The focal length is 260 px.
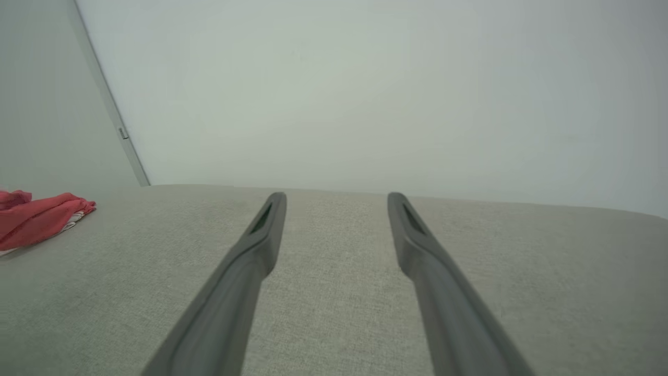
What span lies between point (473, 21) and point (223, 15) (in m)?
0.540

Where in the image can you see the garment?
[36, 216]

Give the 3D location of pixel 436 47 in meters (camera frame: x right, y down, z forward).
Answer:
(0.204, -0.272, 0.492)

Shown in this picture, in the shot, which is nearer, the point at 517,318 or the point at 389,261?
the point at 517,318

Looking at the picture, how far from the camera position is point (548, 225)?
345 mm

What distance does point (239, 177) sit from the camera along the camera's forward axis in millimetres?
768

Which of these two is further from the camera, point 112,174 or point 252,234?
point 112,174

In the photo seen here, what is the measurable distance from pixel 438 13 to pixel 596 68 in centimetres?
30.2

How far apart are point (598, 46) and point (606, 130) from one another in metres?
0.157

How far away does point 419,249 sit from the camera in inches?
3.07

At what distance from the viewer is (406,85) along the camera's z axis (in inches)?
21.10

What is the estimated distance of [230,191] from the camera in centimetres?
55.1

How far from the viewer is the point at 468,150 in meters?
0.551

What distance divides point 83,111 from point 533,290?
107.8cm

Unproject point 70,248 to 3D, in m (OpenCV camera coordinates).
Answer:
(-0.418, 0.100, 0.386)

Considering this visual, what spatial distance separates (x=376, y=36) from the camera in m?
0.516

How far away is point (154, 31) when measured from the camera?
25.57 inches

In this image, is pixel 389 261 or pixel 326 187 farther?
pixel 326 187
